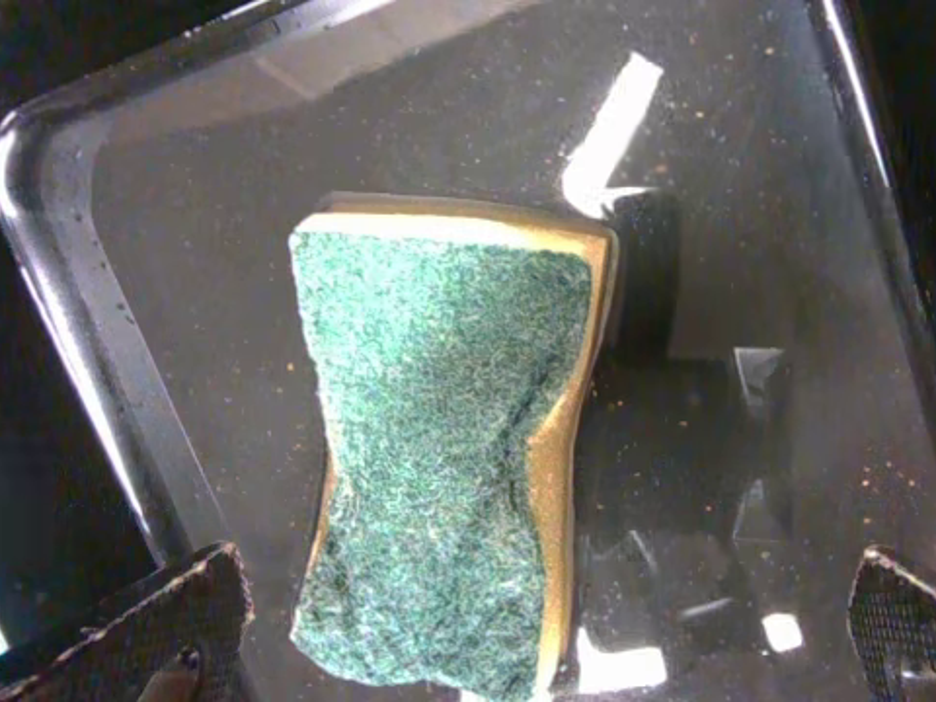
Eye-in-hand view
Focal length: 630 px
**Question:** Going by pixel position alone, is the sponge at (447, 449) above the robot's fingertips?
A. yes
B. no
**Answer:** A

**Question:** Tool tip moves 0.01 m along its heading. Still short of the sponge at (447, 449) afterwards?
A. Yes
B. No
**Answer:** A

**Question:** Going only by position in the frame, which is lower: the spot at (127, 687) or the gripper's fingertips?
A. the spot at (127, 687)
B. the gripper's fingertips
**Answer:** A

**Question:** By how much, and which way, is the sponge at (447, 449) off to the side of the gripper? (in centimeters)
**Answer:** 1.8 cm to the left

